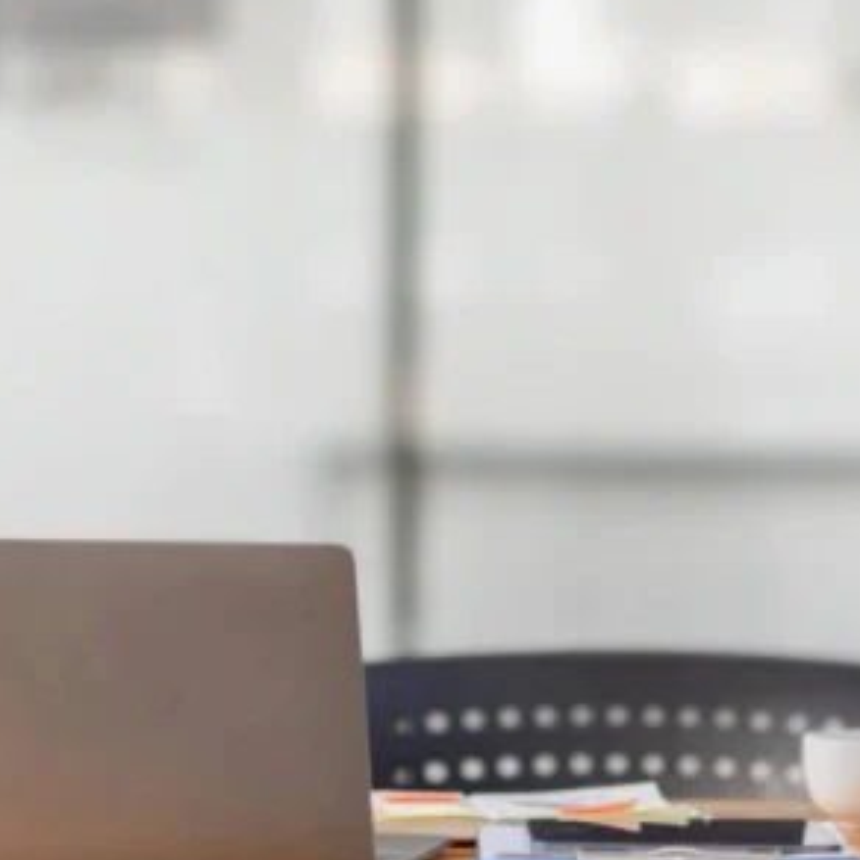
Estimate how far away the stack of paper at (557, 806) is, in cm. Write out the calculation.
Edge pixels: (374, 821), (700, 810)
Real size ≈ 24.1 cm
Apparent size = √((700 − 374)² + (821 − 810)²) = 326 px
Focal length ≈ 4450 px
Distance from the camera = focal length × real size / apparent size = 4450 × 24.1 / 326 = 329.0 cm
